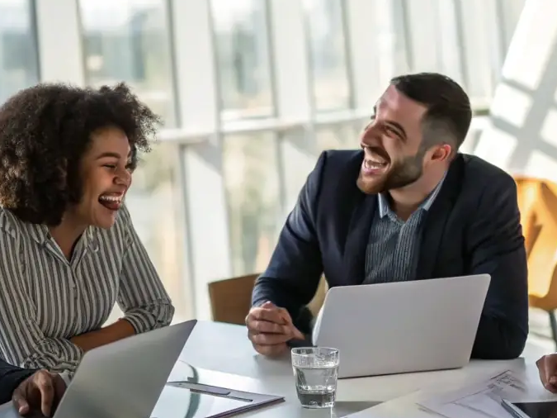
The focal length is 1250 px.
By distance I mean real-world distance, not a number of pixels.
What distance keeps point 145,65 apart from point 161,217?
0.86m

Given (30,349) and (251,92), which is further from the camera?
(251,92)

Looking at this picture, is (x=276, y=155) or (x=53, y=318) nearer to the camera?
(x=53, y=318)

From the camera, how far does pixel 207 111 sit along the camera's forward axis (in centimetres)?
699

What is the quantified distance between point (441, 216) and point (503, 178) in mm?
217

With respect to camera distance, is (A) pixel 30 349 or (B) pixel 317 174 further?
(B) pixel 317 174

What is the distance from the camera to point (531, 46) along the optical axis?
27.1 ft

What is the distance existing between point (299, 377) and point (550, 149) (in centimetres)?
599

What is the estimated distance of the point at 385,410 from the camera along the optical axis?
8.17 ft

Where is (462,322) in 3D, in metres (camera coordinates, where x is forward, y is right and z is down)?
(2.79, 0.41, 0.25)

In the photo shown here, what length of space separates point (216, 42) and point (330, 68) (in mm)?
1374

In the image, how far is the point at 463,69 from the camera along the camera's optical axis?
10.7m

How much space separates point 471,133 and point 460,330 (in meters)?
7.41

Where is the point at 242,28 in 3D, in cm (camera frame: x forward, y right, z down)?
(771, -22, -111)

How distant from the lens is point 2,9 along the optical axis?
5.92 meters

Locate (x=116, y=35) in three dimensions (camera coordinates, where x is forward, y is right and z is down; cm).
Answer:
(671, -87, -93)

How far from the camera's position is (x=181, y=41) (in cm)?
702

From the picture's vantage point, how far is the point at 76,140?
3.28 metres

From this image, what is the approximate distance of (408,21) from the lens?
956 cm

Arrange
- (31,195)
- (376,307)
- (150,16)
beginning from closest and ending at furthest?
1. (376,307)
2. (31,195)
3. (150,16)

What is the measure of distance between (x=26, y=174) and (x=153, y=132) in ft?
1.78

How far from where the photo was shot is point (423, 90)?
3537mm

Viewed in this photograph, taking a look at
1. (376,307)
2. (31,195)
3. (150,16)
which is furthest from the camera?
(150,16)
